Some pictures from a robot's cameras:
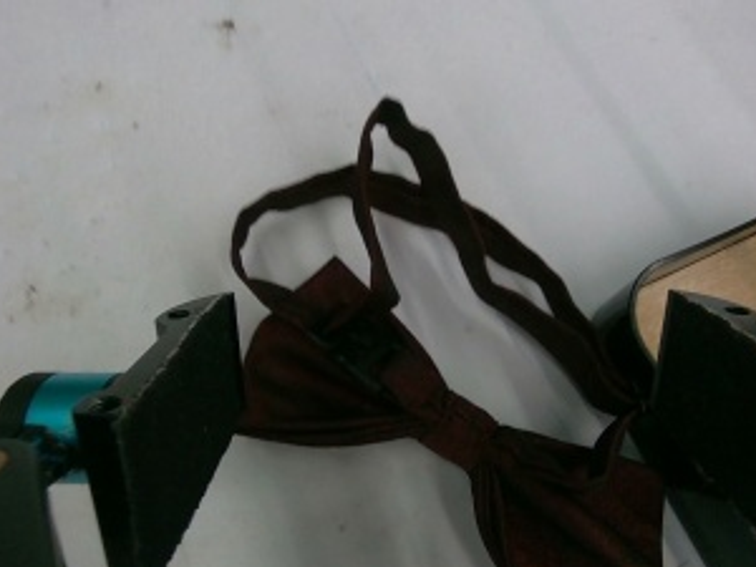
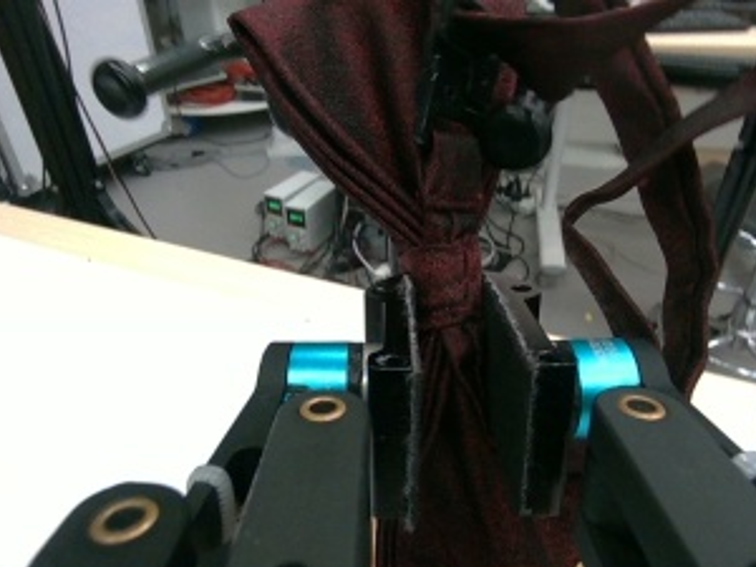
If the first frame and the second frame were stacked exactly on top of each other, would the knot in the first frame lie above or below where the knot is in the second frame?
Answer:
below
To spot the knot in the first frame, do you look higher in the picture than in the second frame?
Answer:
no
